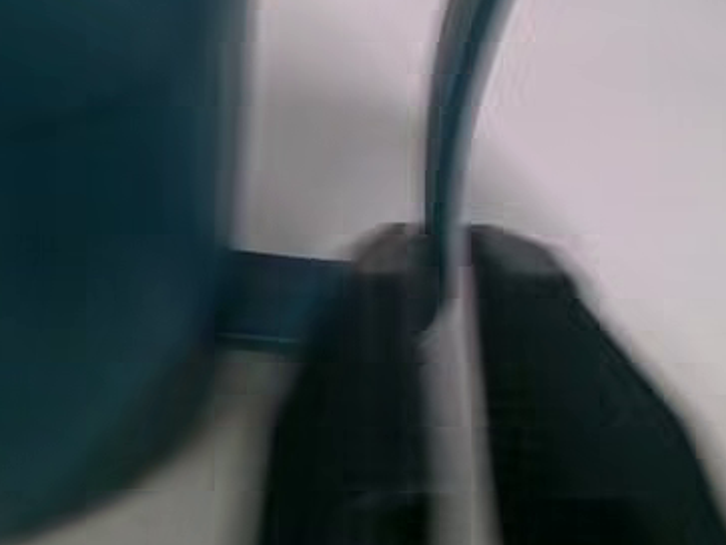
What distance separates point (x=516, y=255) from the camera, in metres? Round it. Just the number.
0.08
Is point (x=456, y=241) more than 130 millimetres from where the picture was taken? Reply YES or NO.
NO
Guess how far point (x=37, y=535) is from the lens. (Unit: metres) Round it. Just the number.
0.09
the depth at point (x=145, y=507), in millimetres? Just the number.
95
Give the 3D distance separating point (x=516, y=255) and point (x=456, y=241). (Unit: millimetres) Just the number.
12
